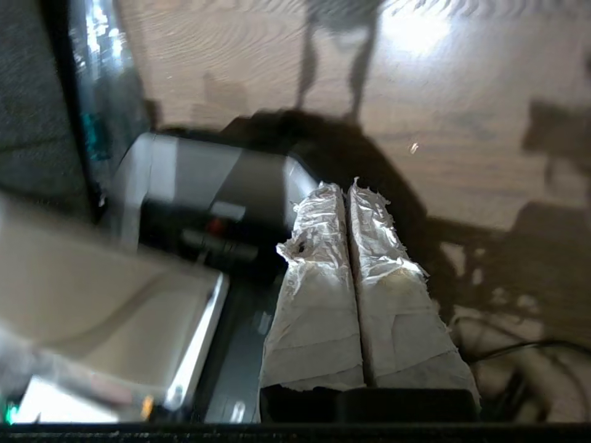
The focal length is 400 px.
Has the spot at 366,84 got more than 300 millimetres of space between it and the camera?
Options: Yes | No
Yes
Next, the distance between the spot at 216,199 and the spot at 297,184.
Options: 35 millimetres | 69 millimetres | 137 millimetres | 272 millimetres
137 millimetres
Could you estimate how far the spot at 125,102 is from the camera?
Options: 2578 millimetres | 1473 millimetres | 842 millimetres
842 millimetres
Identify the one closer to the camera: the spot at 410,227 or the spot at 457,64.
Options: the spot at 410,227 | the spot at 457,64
the spot at 457,64
